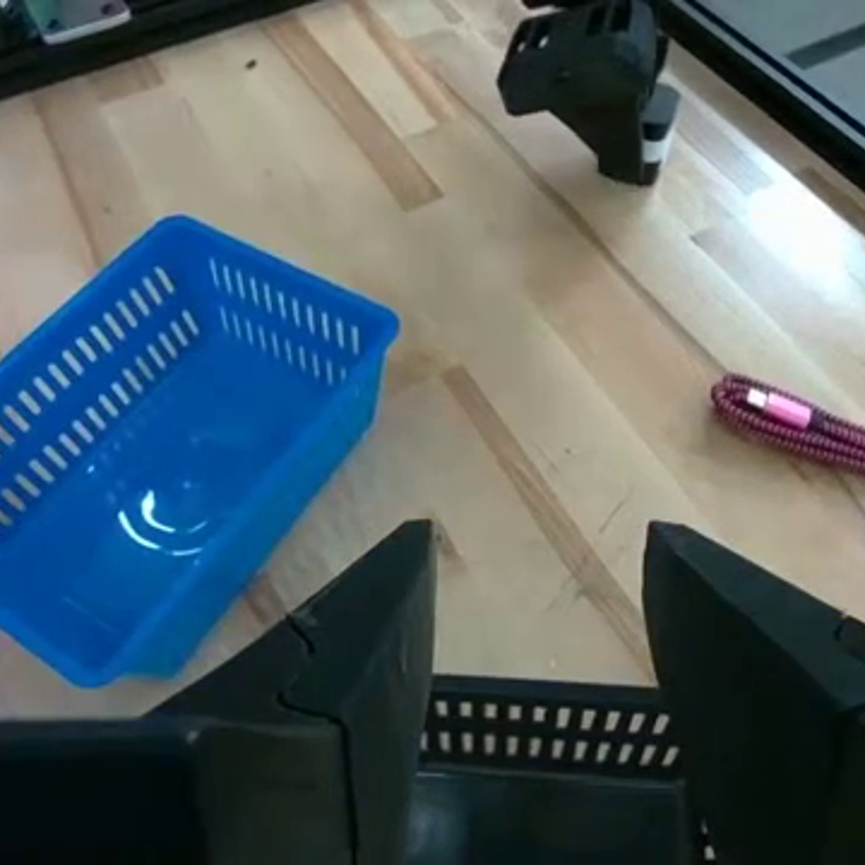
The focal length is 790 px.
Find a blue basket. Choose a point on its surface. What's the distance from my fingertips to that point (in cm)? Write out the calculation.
Where the fingertips would meet: at (556, 559), depth ≈ 10.9 cm
Blue basket: at (126, 469), depth ≈ 31.1 cm
Ahead = object depth − fingertip depth = 31.1 − 10.9 = 20.2 cm
Right of the fingertips ≈ -15.1 cm
Down from the fingertips ≈ -0.1 cm
Total distance = √(ahead² + right² + down²) = √(20.2² + (-15.1)² + (-0.1)²) = 25.2 cm
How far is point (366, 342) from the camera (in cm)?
29.1
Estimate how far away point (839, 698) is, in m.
0.062
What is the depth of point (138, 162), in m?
0.416
